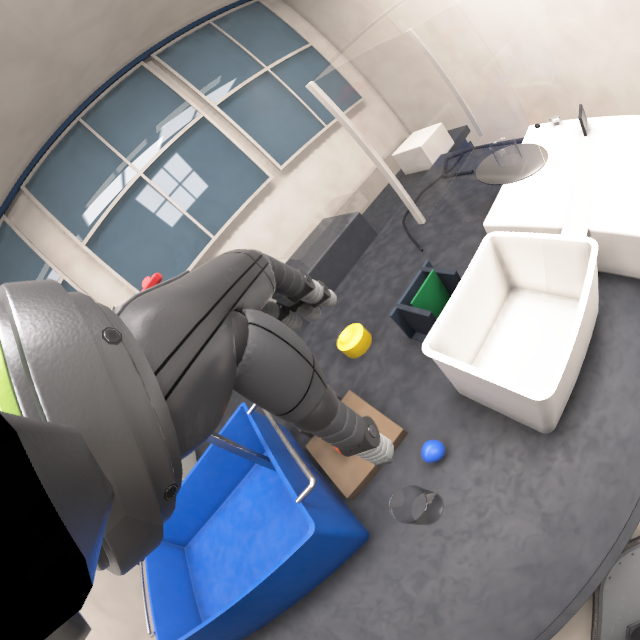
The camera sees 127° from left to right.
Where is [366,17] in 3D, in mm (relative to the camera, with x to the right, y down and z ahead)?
(448, -2914, 1650)

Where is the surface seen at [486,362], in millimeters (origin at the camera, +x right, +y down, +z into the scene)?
(357, 91, 544)

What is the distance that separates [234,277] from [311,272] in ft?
3.810

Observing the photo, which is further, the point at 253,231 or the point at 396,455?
the point at 253,231

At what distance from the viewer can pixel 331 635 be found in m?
0.338

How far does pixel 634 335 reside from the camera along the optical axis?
311mm

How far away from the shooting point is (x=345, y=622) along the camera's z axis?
35.1 cm

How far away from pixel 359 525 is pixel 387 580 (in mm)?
138

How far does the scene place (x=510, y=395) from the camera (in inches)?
13.83

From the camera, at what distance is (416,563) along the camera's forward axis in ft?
1.236

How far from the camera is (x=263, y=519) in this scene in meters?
0.676

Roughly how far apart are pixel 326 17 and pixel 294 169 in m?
1.909

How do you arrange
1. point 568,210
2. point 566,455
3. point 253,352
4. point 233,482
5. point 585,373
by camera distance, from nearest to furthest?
point 253,352 → point 566,455 → point 585,373 → point 568,210 → point 233,482

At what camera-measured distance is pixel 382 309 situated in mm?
922

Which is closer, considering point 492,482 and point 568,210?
point 492,482

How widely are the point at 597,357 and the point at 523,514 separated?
0.316 m

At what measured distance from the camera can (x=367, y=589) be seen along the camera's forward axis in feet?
1.275

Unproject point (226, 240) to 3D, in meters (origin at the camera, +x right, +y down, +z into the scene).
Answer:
(-0.782, -0.665, 2.267)

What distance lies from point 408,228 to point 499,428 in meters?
0.886

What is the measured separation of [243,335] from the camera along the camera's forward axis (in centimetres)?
7.7

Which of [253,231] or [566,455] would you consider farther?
[253,231]

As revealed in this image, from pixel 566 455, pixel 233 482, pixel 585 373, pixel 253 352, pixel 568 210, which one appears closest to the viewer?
pixel 253 352

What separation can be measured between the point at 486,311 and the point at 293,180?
2.315 metres
